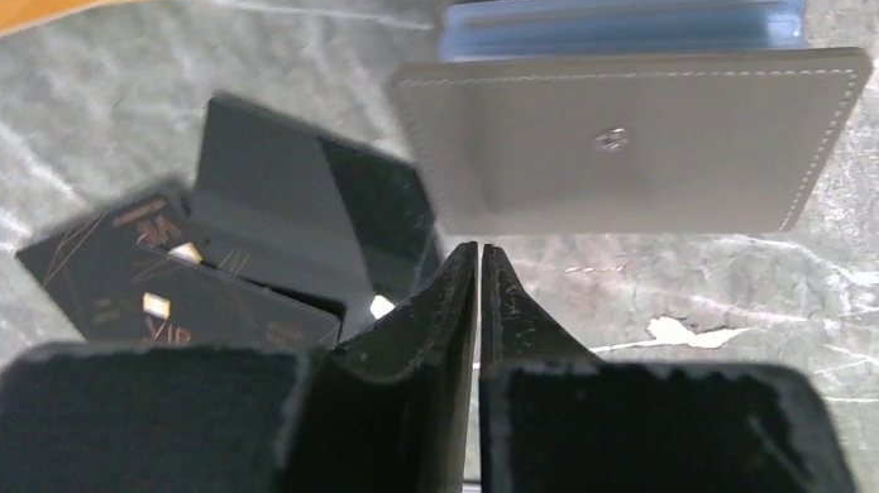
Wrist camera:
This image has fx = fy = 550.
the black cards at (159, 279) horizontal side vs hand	Left
